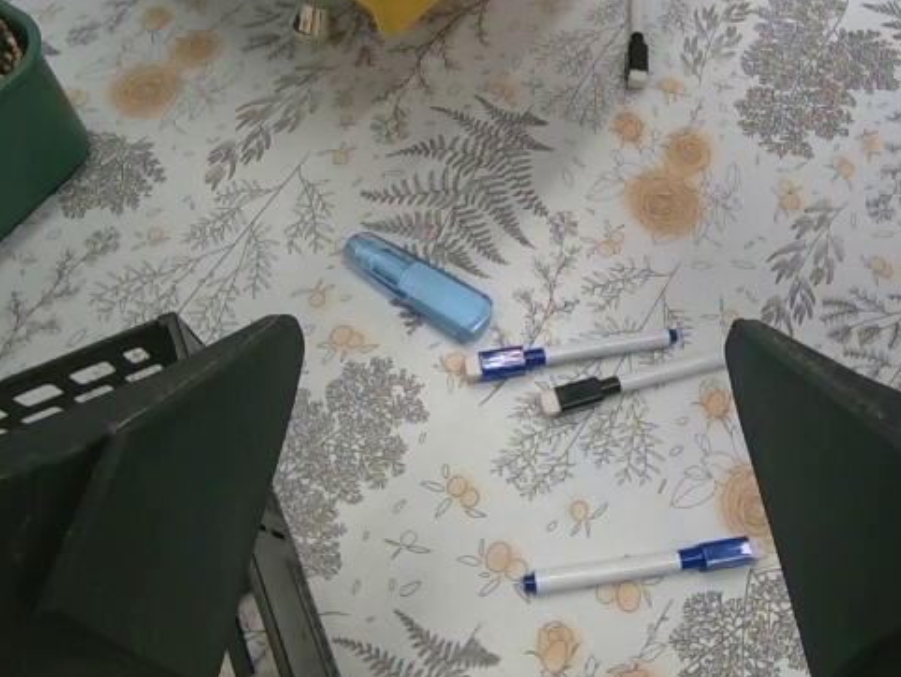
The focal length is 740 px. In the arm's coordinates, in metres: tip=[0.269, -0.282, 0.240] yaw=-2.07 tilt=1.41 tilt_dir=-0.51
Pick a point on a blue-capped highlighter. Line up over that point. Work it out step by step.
Blue-capped highlighter: at (429, 290)
Spot straight below the gripper: (471, 523)
Error right in the image ~ -0.028 m
Error up in the image ~ 0.109 m
Image right, in the arm's axes = (cos(yaw), sin(yaw)) = (cos(-2.07), sin(-2.07)) = (-0.479, -0.878)
Image up, in the arm's axes = (-sin(yaw), cos(yaw)) = (0.878, -0.479)
Move = error right * image right + error up * image up = -0.028 * (-0.479, -0.878) + 0.109 * (0.878, -0.479) = (0.109, -0.028) m
New position = tip + move = (0.269, -0.282) + (0.109, -0.028) = (0.378, -0.310) m
Distance to move = sqrt(0.109**2 + (-0.028)**2) = 0.113 m
Already lined up (within 0.02 m)? 0.113 >= 0.02, so no
